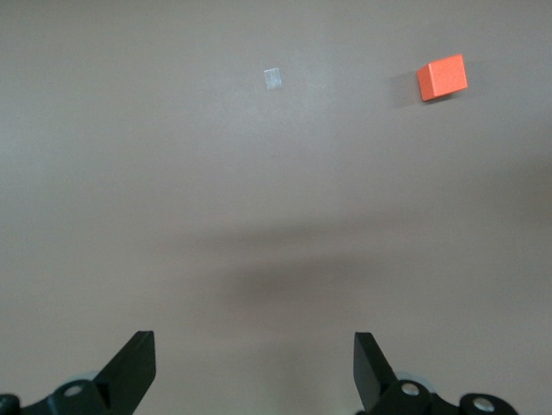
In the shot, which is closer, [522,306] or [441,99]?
[441,99]

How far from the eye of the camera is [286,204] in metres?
0.578

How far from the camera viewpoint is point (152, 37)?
1.781 feet

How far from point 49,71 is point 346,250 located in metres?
0.581

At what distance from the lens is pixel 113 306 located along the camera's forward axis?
622 mm

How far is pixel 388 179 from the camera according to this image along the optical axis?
0.565 metres

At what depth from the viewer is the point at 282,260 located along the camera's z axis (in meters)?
0.595

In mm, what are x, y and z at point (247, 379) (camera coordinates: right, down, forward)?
(-54, 326, 636)

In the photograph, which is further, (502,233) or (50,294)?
(50,294)

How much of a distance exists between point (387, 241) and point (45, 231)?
1.990 ft

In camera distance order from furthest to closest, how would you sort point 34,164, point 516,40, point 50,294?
point 50,294
point 34,164
point 516,40

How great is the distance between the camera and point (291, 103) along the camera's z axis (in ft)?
1.809

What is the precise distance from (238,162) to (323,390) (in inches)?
17.76

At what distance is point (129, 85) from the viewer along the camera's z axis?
0.556 m

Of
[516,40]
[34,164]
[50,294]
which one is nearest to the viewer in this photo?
[516,40]

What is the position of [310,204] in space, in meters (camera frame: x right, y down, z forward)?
(0.059, -0.006, 0.577)

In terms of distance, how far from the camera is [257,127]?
0.559 m

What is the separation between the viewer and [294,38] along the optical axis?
53.5 centimetres

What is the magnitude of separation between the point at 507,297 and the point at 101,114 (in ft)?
2.525

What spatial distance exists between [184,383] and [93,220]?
0.349m

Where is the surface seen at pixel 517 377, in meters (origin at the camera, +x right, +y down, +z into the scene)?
(0.445, 0.313, 0.613)

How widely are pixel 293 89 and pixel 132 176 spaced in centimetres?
30.9

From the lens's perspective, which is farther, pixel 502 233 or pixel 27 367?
pixel 27 367
